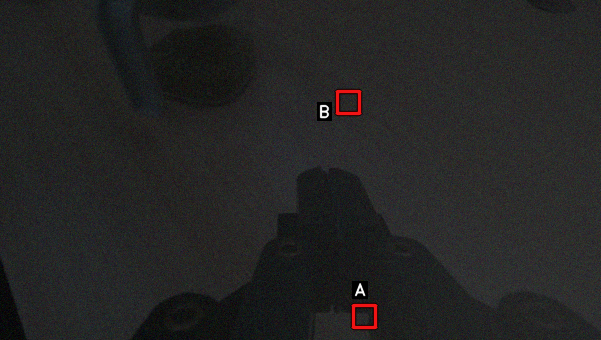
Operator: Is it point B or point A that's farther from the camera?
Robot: point B
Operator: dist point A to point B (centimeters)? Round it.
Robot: 15
